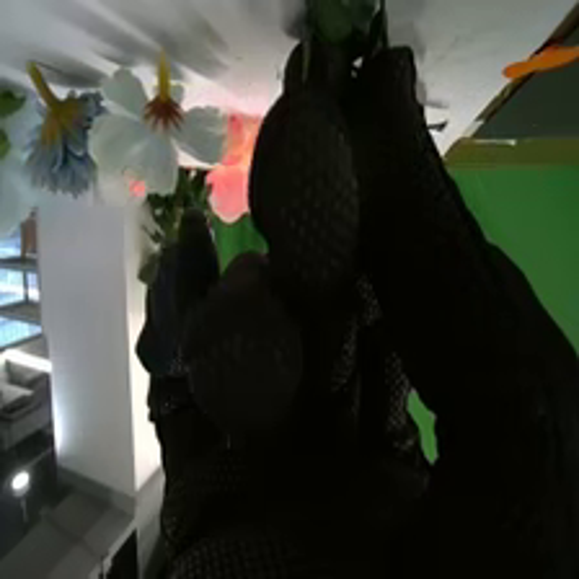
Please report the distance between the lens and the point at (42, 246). 2.76 m
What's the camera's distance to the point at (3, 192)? 0.13 m
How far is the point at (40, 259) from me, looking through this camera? 2.78 m
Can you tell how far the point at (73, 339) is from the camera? 2.78 m
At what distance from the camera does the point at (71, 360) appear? 2.82 m
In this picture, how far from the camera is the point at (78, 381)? 2.82 m
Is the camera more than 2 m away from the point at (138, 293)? Yes
